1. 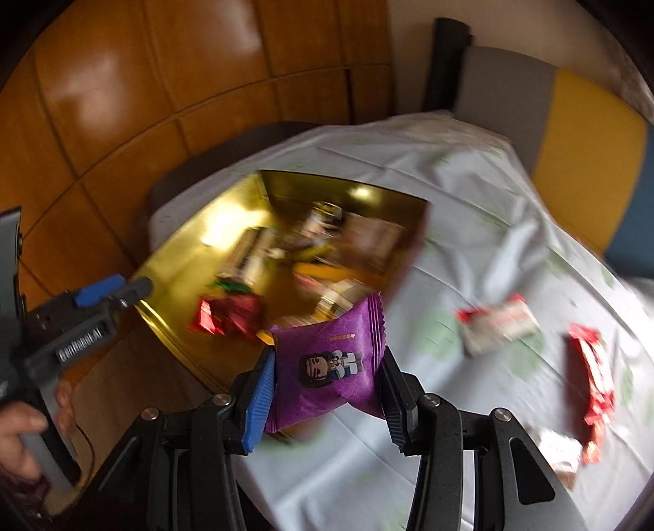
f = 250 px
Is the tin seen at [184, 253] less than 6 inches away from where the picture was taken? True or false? False
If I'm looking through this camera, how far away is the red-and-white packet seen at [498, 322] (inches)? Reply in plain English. The red-and-white packet seen at [498, 322] sits 7.7 inches from the camera.
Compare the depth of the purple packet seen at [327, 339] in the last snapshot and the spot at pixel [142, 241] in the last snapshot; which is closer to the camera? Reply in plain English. For the purple packet seen at [327, 339] in the last snapshot versus the spot at pixel [142, 241] in the last snapshot, closer to the camera is the purple packet seen at [327, 339] in the last snapshot.
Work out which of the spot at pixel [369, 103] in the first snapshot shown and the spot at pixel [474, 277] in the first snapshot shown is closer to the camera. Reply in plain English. Between the spot at pixel [369, 103] in the first snapshot shown and the spot at pixel [474, 277] in the first snapshot shown, the one more in the foreground is the spot at pixel [474, 277] in the first snapshot shown.
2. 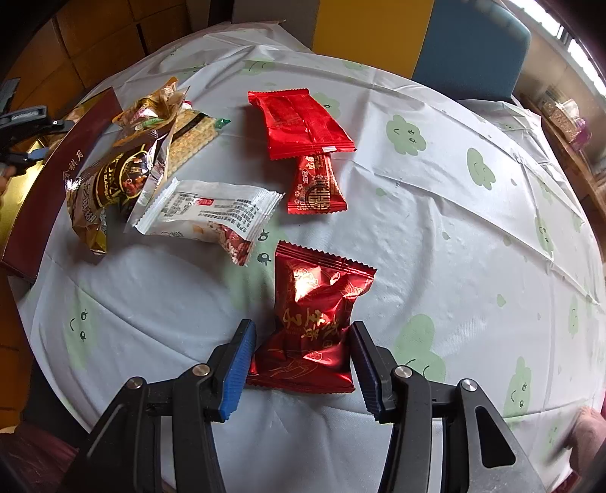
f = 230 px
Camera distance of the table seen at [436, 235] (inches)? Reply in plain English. The distance from the camera to the table seen at [436, 235] is 5.9 inches.
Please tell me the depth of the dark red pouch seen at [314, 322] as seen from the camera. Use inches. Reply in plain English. The dark red pouch seen at [314, 322] has a depth from the camera of 4.0 inches.
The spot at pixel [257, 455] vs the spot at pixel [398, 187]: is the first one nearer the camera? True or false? True
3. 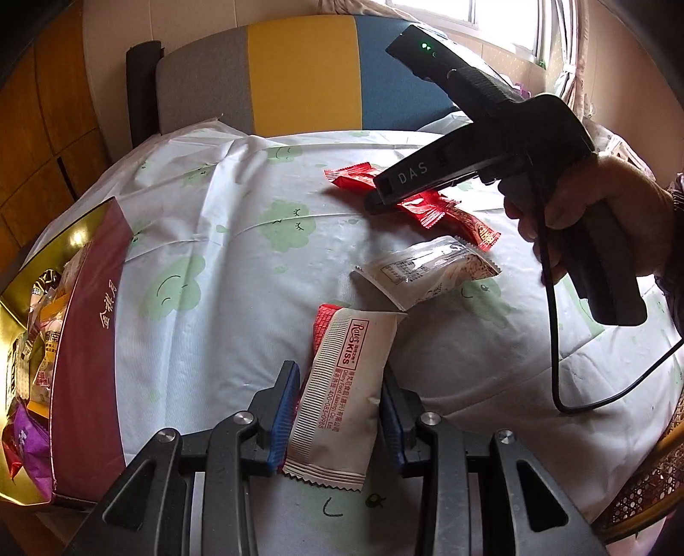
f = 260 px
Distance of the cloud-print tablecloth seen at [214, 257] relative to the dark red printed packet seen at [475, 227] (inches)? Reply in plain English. The direct distance between the dark red printed packet seen at [475, 227] and the cloud-print tablecloth seen at [214, 257] works out to 8.1 inches.
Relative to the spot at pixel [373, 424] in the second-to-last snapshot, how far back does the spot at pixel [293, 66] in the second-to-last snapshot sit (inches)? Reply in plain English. The spot at pixel [293, 66] in the second-to-last snapshot sits deeper in the scene than the spot at pixel [373, 424] in the second-to-last snapshot, by 4.9 inches.
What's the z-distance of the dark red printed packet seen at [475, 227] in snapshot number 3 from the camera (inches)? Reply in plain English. From where the picture was taken, the dark red printed packet seen at [475, 227] in snapshot number 3 is about 7.1 inches away.
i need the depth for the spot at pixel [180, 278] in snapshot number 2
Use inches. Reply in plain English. Along the camera's viewing axis, the spot at pixel [180, 278] in snapshot number 2 is 5.0 inches out.
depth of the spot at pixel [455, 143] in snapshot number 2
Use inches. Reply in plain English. Looking through the camera, the spot at pixel [455, 143] in snapshot number 2 is about 7.7 inches away.
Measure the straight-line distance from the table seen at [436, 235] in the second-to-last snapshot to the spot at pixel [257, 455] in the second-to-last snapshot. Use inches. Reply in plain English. The estimated distance from the spot at pixel [257, 455] in the second-to-last snapshot to the table seen at [436, 235] in the second-to-last snapshot is 7.2 inches.
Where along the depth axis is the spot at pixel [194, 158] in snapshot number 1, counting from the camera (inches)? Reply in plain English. The camera sees the spot at pixel [194, 158] in snapshot number 1 at a depth of 25.6 inches.
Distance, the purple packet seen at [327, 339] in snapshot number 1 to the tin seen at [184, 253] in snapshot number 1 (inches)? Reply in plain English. Going straight from the purple packet seen at [327, 339] in snapshot number 1 to the tin seen at [184, 253] in snapshot number 1 covers 11.3 inches.
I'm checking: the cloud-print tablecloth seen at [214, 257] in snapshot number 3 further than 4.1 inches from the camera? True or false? True
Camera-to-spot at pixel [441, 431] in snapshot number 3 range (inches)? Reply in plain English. The range from the camera to the spot at pixel [441, 431] in snapshot number 3 is 2.5 inches.
